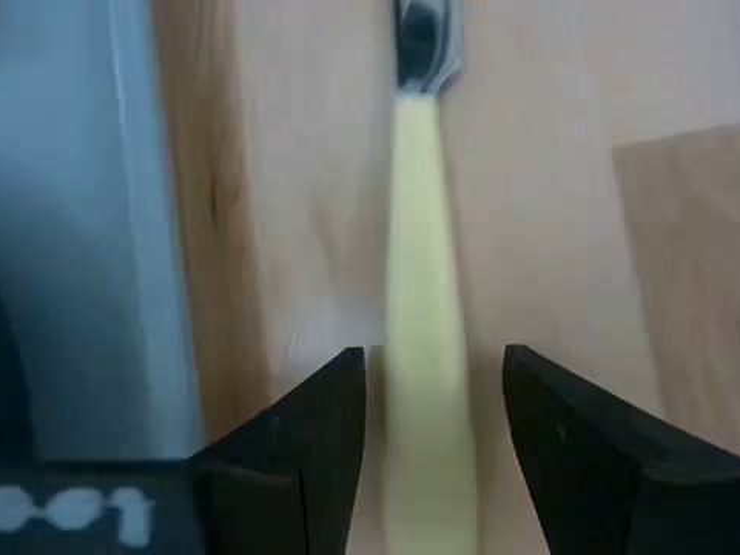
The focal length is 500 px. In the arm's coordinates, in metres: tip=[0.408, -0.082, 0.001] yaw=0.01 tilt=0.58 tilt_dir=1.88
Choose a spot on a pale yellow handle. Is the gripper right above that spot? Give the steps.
Pale yellow handle: at (426, 264)
Where the gripper would land: (439, 370)
Offset right in the image ≈ -0.003 m
Offset up in the image ≈ 0.023 m
Image right, in the arm's axes = (cos(yaw), sin(yaw)) = (cos(0.01), sin(0.01)) = (1.000, 0.010)
Image up, in the arm's axes = (-sin(yaw), cos(yaw)) = (-0.010, 1.000)
Move = offset right * image right + offset up * image up = -0.003 * (1.000, 0.010) + 0.023 * (-0.010, 1.000) = (-0.003, 0.023) m
Target = tip + move = (0.408, -0.082) + (-0.003, 0.023) = (0.405, -0.059) m
Length of the move = sqrt((-0.003)^2 + 0.023^2) = 0.023 m
Lined up (within 0.02 m)? 0.023 >= 0.02, so no
